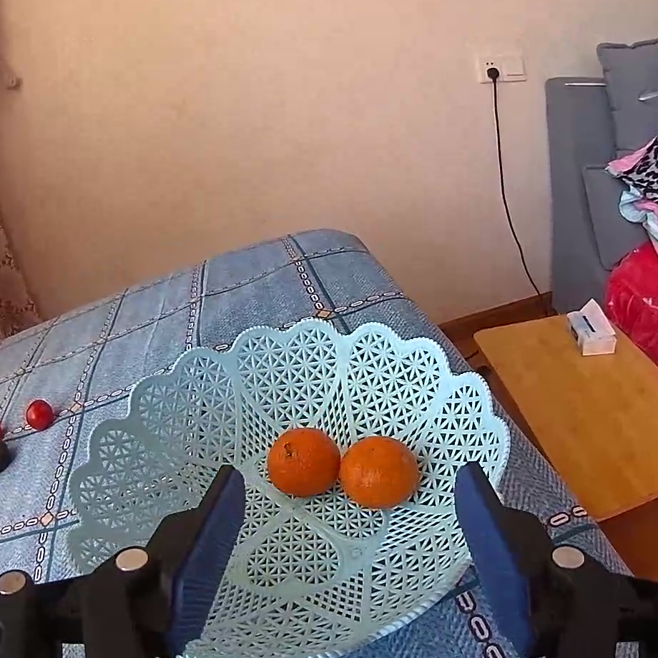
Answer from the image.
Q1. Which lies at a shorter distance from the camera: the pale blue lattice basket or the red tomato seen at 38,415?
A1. pale blue lattice basket

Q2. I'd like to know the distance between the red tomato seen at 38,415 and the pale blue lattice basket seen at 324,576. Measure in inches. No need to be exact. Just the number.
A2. 12

